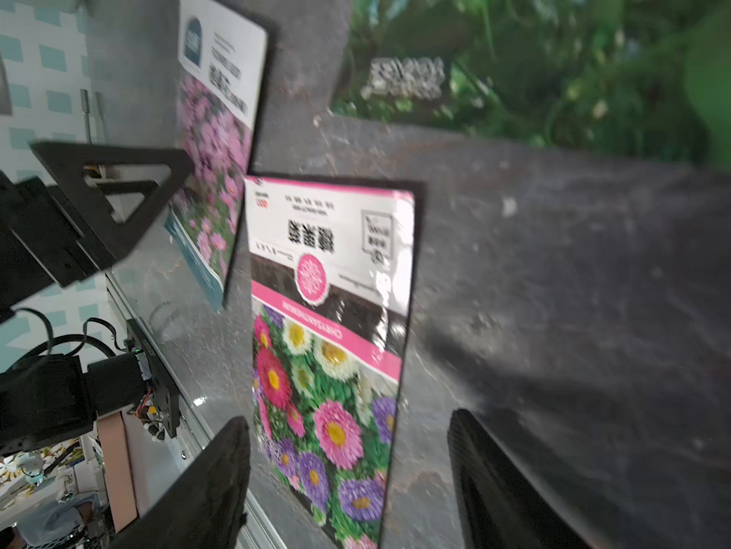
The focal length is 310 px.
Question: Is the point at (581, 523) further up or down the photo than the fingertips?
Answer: down

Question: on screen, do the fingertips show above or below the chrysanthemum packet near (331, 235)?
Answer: below

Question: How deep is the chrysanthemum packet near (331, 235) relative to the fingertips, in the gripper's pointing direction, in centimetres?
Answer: about 6.6 centimetres

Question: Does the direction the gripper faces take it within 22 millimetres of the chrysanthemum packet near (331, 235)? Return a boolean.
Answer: false

